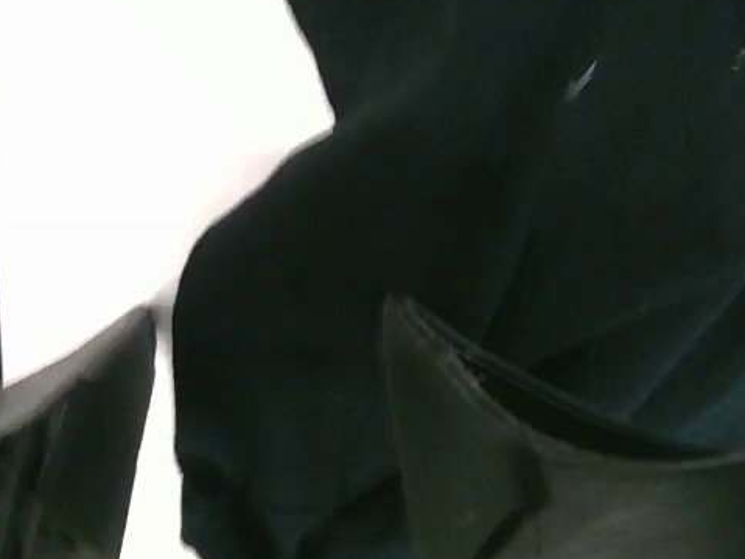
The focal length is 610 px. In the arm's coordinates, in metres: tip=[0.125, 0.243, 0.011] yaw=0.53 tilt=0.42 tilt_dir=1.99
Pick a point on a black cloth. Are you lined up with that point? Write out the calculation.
Black cloth: at (543, 41)
Spot straight below the gripper: (267, 316)
Gap right in the picture ≈ 0.051 m
Gap up in the picture ≈ 0.067 m
Picture right, in the arm's axes = (cos(yaw), sin(yaw)) = (cos(0.53), sin(0.53)) = (0.863, 0.506)
Picture up, in the arm's axes = (-sin(yaw), cos(yaw)) = (-0.506, 0.863)
Move = gap right × picture right + gap up × picture up = 0.051 × (0.863, 0.506) + 0.067 × (-0.506, 0.863) = (0.010, 0.084) m
Target = tip + move = (0.125, 0.243) + (0.010, 0.084) = (0.135, 0.327) m
Distance to move = √(0.010² + 0.084²) = 0.085 m
Lined up (within 0.02 m)? 0.085 ≥ 0.02, so no
